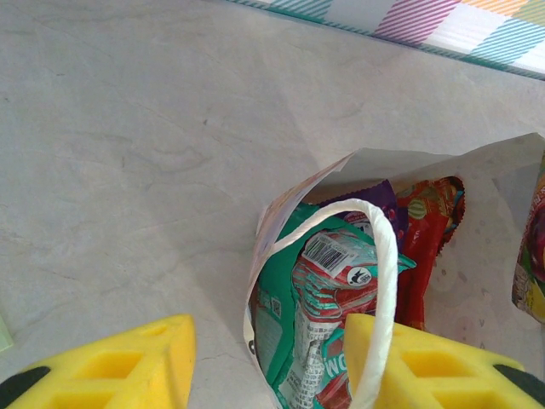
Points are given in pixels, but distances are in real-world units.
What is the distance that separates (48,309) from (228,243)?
20.2 cm

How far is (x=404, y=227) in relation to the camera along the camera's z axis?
9.75 inches

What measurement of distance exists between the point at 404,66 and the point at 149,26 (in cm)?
38.8

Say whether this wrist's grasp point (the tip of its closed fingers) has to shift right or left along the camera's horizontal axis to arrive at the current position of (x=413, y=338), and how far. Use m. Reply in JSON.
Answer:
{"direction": "right", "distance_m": 0.032}

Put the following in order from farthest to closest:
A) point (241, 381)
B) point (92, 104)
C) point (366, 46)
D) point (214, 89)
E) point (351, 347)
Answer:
point (366, 46), point (214, 89), point (92, 104), point (241, 381), point (351, 347)

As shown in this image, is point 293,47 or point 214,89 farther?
point 293,47

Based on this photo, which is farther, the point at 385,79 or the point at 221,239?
the point at 385,79

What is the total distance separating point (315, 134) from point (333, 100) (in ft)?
0.21

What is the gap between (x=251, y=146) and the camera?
1.451 ft

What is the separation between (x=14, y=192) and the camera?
366 millimetres

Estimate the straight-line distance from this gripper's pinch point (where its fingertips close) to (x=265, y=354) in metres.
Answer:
0.12

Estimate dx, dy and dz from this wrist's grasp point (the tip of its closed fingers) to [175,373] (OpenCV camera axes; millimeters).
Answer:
(-22, 3, -17)

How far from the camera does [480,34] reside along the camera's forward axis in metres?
0.53

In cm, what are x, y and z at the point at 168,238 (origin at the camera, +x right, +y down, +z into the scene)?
(-11.7, 3.8, 39.2)

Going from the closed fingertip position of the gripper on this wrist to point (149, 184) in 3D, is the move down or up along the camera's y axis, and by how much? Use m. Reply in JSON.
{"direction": "up", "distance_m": 0.061}

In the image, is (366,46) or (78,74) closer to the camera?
(78,74)

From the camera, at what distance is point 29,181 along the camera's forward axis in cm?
37.2

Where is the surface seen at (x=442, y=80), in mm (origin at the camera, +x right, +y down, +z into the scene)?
(286, -205, 543)

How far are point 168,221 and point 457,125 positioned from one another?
1.523 feet

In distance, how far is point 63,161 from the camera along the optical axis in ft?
1.26

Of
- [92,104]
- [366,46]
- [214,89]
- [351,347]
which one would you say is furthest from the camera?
[366,46]

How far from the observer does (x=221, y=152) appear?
43.1cm

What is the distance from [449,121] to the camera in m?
0.53

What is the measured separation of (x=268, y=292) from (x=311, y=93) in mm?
359

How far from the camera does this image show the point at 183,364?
82 millimetres

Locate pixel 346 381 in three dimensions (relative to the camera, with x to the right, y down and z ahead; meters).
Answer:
(0.042, 0.093, 0.176)
